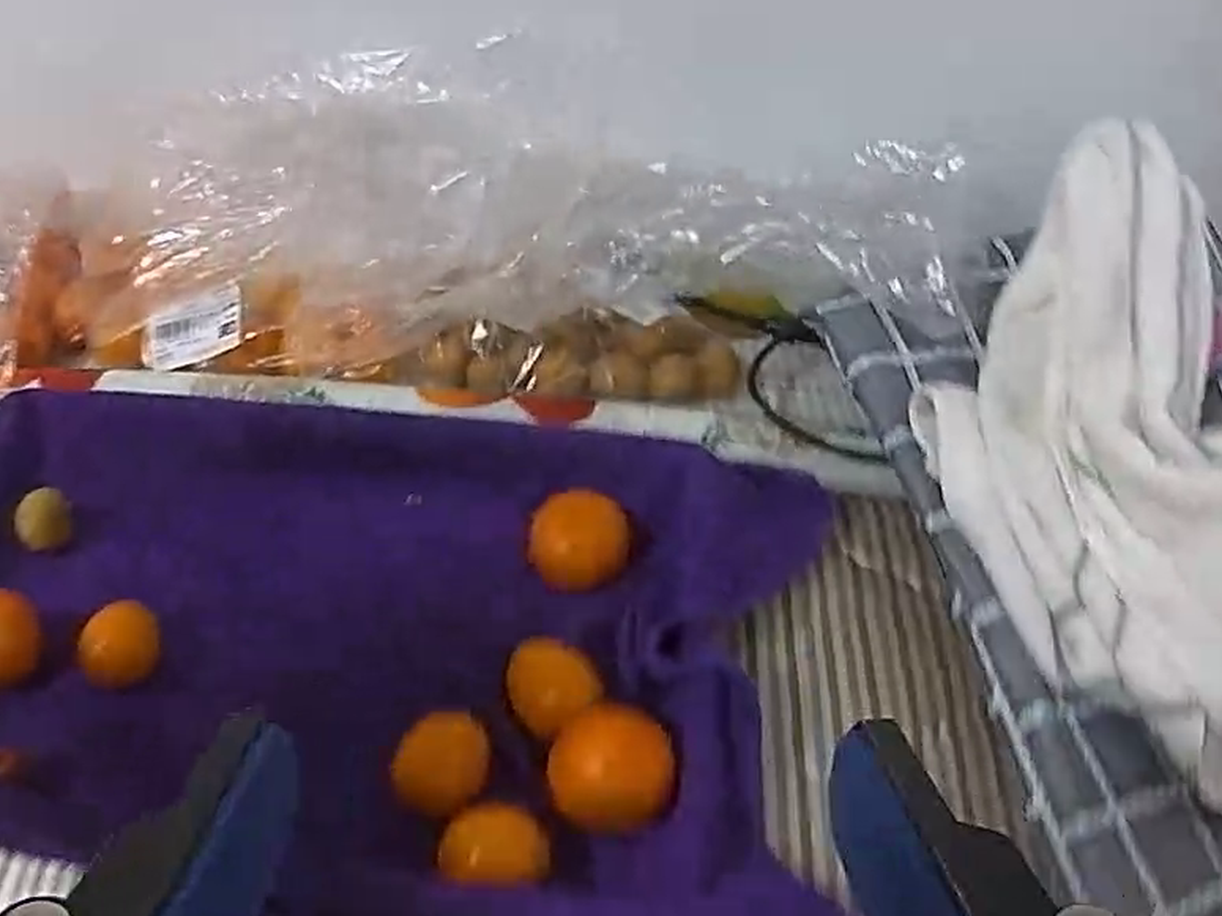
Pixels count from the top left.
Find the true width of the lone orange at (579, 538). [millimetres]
42mm or so.

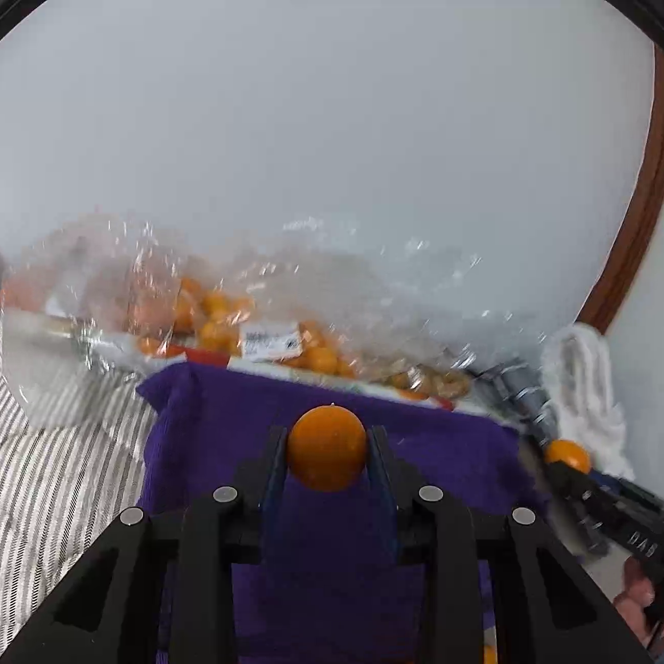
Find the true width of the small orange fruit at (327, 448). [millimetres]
29mm or so.

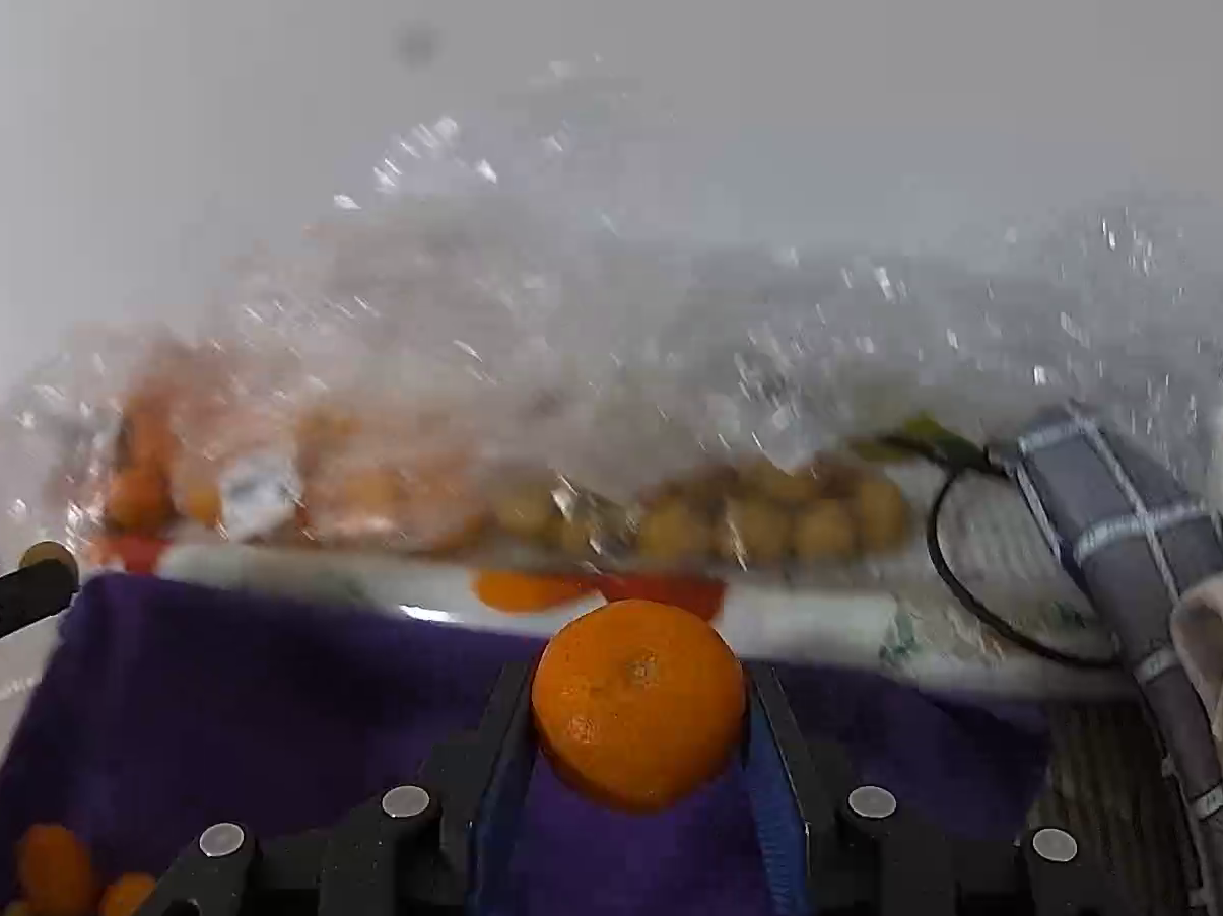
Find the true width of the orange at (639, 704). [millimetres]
37mm or so.

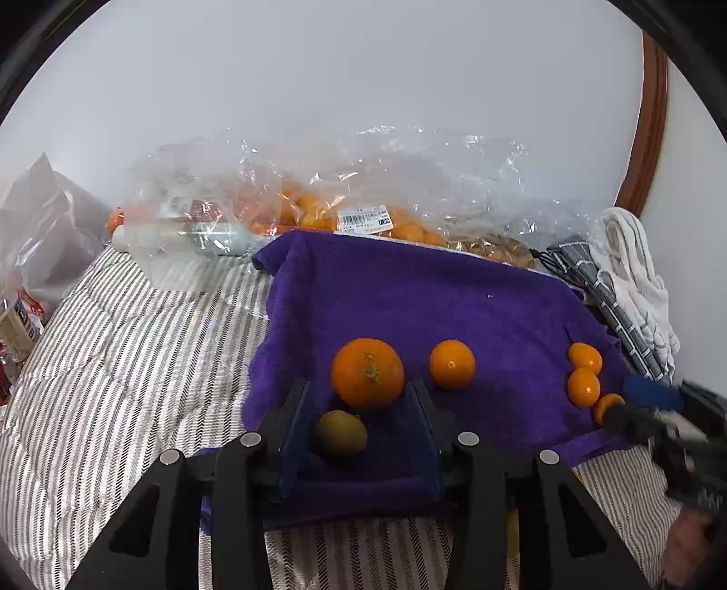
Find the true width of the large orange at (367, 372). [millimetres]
39mm or so.

